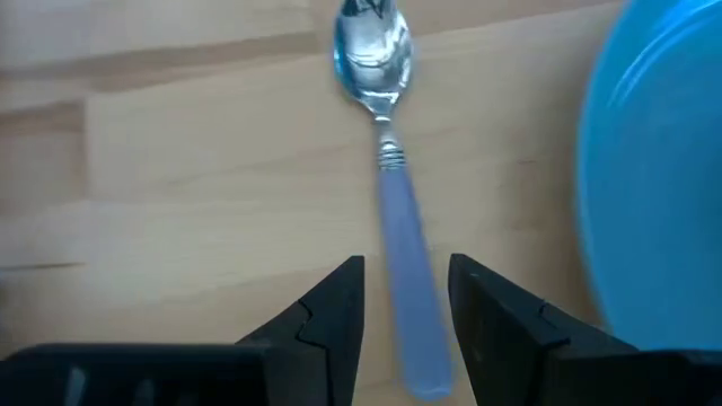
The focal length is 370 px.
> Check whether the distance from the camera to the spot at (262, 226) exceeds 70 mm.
Yes.
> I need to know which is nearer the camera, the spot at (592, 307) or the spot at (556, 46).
spot at (592, 307)
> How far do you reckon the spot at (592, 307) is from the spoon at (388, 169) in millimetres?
98
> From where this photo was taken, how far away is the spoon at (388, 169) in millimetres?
153
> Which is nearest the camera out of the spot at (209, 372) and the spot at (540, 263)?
spot at (209, 372)
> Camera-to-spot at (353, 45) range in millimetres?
156
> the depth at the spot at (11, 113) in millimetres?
164
